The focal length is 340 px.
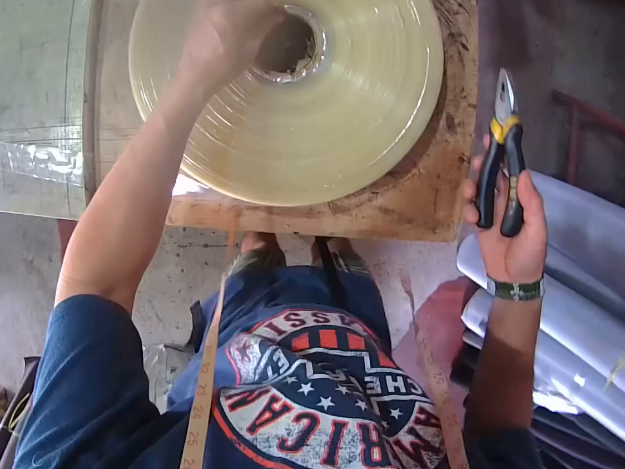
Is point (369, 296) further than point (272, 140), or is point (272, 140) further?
point (369, 296)

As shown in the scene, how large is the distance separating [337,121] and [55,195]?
1.419ft

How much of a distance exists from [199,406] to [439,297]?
144.4cm

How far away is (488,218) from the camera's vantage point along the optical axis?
32.7cm

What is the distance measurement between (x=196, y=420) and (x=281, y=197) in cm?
26.6

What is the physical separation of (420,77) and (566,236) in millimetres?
957

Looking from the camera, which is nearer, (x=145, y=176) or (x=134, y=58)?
(x=145, y=176)

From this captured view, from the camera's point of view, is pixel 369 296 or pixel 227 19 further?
pixel 369 296

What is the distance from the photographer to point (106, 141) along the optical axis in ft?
1.37

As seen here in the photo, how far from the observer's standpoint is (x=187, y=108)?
0.982ft

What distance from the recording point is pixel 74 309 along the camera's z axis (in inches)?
8.96

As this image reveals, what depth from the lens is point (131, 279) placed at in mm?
295

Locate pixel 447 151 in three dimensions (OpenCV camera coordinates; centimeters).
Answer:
(19.6, -11.5, 45.4)

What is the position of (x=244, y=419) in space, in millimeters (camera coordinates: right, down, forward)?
(-46, 138, 224)

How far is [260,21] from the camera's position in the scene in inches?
11.85

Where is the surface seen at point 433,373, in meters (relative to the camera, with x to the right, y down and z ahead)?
(0.117, 0.132, 0.292)

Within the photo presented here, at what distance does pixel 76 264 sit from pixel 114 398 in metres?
0.12

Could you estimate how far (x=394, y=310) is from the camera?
58.61 inches

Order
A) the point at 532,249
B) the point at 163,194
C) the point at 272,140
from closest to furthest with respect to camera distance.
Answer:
1. the point at 532,249
2. the point at 163,194
3. the point at 272,140

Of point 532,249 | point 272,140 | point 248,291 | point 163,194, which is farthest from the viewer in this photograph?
point 248,291

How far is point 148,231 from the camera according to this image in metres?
0.30

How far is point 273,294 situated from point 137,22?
46.5 cm

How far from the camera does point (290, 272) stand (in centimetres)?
65.8
